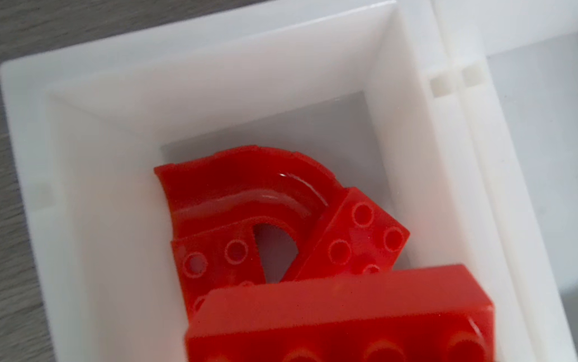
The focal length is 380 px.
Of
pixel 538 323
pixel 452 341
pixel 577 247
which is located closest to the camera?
pixel 452 341

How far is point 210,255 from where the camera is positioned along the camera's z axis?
0.156 meters

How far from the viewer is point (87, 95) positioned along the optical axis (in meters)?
0.117

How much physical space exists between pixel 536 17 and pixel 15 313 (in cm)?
25.5

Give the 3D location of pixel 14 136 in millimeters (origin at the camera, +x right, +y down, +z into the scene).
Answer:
(-70, -11, 110)

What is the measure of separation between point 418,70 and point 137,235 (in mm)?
105

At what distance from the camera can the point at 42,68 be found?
0.365 feet

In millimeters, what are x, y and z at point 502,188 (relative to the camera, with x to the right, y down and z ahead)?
(61, 2, 99)

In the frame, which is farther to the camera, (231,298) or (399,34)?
(399,34)

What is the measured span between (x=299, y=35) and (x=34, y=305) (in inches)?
6.50

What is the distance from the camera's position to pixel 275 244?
17.1 cm

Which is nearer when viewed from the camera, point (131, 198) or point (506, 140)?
point (506, 140)

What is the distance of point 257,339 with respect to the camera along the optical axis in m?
0.075

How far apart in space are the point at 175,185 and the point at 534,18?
0.164 meters

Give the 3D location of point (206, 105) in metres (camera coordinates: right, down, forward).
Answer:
(-0.030, -0.027, 0.147)

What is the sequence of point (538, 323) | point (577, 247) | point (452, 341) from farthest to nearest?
point (577, 247)
point (538, 323)
point (452, 341)

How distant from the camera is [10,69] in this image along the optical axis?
0.112 m

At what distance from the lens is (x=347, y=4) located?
10.6cm

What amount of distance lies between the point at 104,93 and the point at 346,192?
0.283 ft

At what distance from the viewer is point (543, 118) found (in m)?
0.173

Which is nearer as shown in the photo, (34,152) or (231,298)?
(231,298)

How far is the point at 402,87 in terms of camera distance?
12.1cm

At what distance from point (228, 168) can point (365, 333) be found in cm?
10.4
